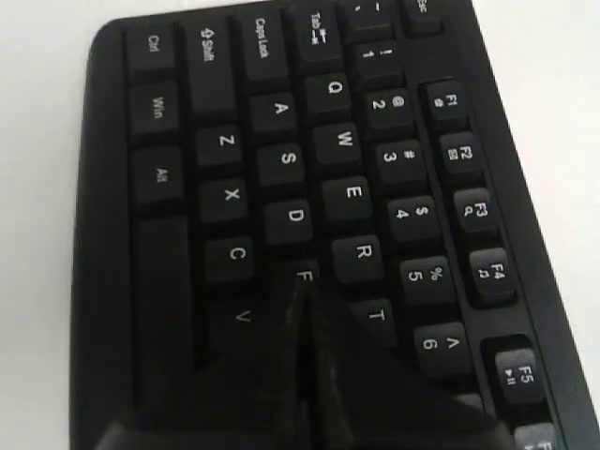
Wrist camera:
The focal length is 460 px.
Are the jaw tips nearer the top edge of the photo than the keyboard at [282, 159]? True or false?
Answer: False.
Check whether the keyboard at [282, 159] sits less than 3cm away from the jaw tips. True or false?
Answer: False.
